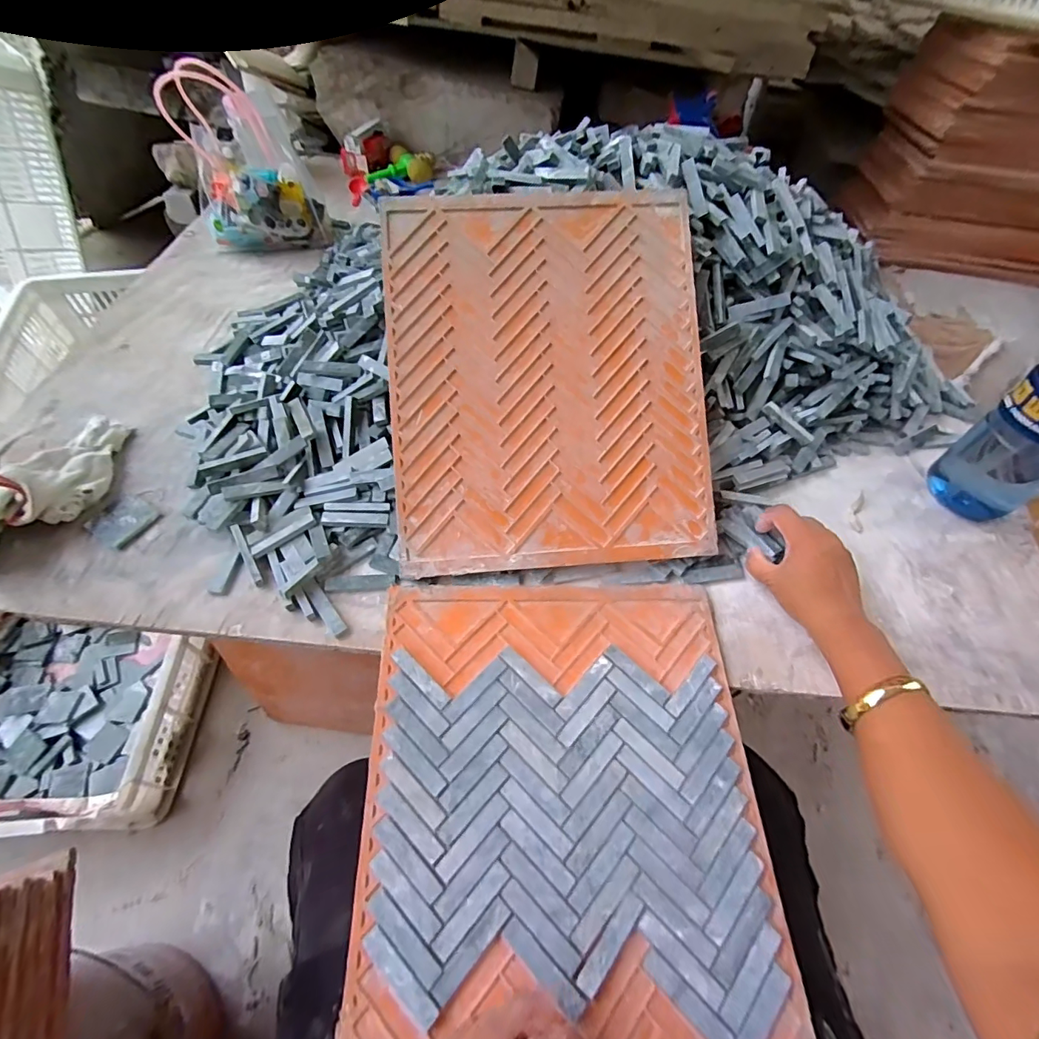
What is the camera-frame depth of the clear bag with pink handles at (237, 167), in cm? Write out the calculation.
Edges: (197, 58), (280, 250)
True span across the line of sight: about 27.5 cm
Apparent span = sqrt((280 - 197)^2 + (250 - 58)^2) = 209 px
Focal length: about 490 px
Distance = focal length * true span / apparent span = 490 * 27.5 / 209 = 64.5 cm
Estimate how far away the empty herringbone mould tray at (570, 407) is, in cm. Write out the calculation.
Edges: (543, 188), (543, 568)
True span across the line of sight: about 35.4 cm
Apparent span = 568 - 188 = 380 px
Distance = focal length * true span / apparent span = 490 * 35.4 / 380 = 45.6 cm
